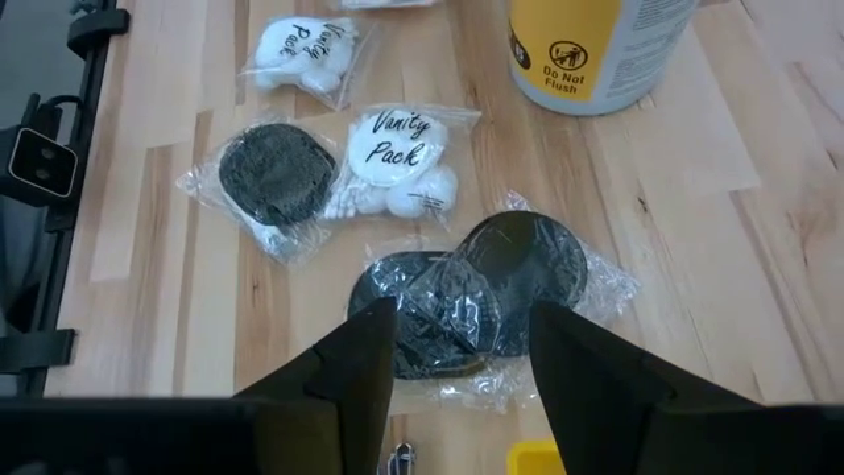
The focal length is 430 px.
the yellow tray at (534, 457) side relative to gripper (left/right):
right
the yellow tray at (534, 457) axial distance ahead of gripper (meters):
0.049
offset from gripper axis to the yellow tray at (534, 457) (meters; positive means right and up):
(0.040, -0.103)
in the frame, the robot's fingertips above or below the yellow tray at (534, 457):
above
